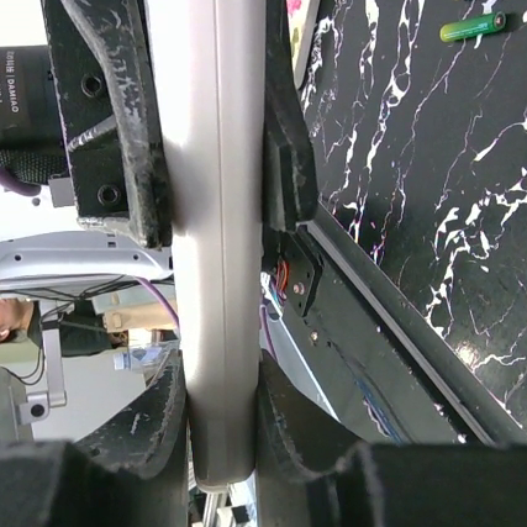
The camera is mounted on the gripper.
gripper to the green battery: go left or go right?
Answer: right
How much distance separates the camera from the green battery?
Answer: 275 mm
